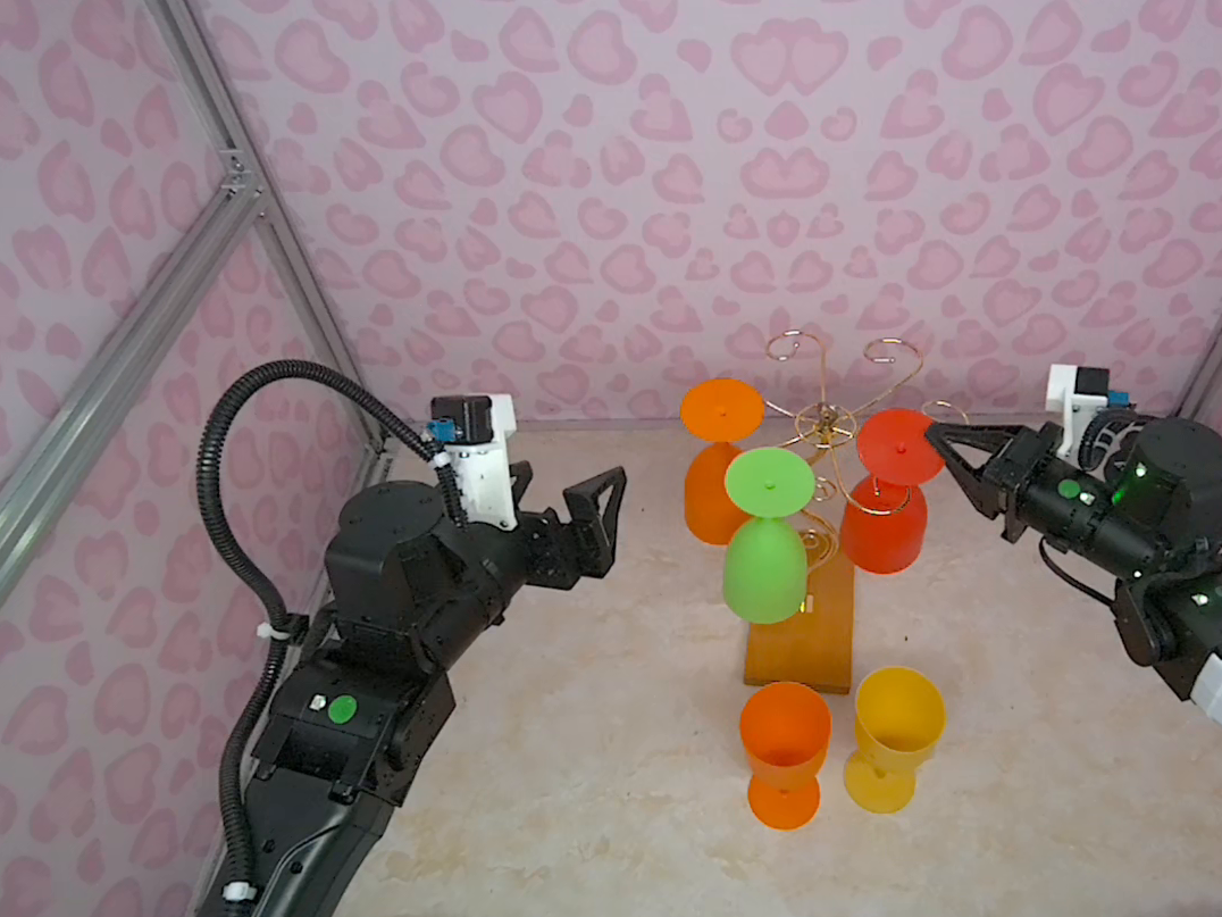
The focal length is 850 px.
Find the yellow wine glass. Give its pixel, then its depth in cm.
(898, 719), 83.5 cm
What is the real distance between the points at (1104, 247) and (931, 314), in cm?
22.1
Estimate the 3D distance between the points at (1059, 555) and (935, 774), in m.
0.369
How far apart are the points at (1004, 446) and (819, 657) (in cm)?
40.0
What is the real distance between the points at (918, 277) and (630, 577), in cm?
52.8
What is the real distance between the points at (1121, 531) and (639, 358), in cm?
73.4
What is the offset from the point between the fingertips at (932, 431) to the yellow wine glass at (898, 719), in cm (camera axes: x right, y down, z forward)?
-0.5, 27.4, 12.5
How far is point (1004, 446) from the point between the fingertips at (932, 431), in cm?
6.2
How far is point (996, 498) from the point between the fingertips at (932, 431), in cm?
9.3
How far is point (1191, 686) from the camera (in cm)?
55.0
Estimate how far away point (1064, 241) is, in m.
1.049
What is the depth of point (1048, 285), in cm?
109.9
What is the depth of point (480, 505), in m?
0.572
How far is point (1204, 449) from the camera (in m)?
0.551
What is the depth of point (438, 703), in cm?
49.3
